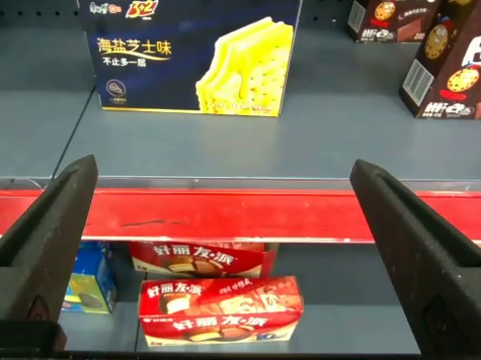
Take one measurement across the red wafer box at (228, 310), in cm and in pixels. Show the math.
Real size ≈ 24.4 cm
Endpoints: (140, 314), (303, 307)
Size in the image = sqrt((303 - 140)^2 + (314 - 307)^2) = 163 px
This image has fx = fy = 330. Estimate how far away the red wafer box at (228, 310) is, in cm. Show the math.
Depth = focal length * real size / size in the image = 330 * 24.4 / 163 = 49.4 cm
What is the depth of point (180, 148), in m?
0.281
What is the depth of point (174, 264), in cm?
59.3
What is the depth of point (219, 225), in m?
0.248
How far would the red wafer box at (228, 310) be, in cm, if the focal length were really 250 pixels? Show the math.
Depth = focal length * real size / size in the image = 250 * 24.4 / 163 = 37.4 cm
